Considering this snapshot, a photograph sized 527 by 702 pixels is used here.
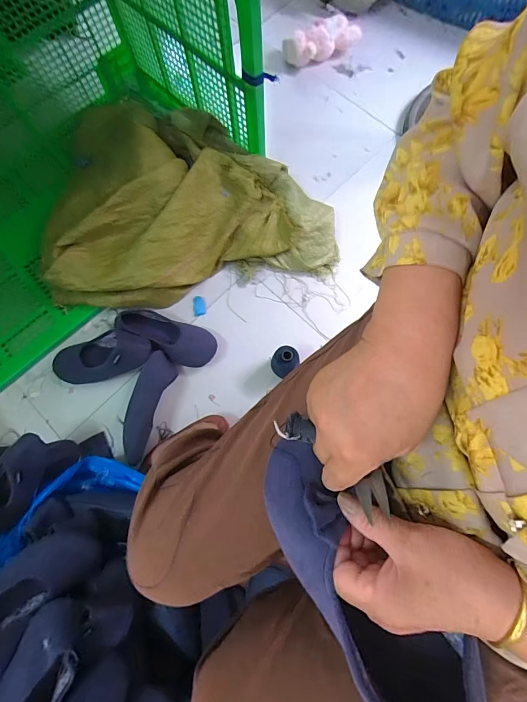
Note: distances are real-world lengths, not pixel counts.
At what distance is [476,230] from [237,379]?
26.02 inches

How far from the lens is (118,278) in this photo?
81.8 cm

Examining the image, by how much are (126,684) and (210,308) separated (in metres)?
0.719

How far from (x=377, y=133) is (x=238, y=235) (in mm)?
563

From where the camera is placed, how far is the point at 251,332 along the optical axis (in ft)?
2.879

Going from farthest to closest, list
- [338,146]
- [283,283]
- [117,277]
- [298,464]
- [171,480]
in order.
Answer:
[338,146], [283,283], [117,277], [171,480], [298,464]

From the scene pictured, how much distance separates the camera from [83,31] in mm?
918

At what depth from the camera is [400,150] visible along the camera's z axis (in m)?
0.283

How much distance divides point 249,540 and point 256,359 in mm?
560

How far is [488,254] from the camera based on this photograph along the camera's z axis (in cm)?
21.1

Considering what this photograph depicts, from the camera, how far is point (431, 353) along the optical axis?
0.224m

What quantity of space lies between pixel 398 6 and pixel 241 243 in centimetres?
103.2

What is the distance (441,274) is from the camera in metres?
0.233

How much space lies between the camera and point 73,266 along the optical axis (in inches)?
31.61

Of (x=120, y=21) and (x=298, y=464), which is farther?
(x=120, y=21)

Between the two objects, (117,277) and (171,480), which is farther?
(117,277)

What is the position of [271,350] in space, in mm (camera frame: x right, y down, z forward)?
(19, -2, 865)

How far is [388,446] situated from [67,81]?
1.254 meters

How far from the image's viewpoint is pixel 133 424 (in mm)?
778

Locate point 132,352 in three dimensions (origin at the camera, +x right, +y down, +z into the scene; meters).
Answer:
(-0.291, 0.004, 0.785)

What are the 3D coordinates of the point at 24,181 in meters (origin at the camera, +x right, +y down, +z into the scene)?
(-0.672, -0.477, 0.990)

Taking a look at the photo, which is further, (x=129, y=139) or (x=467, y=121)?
(x=129, y=139)

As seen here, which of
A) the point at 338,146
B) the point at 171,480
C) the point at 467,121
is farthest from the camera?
the point at 338,146
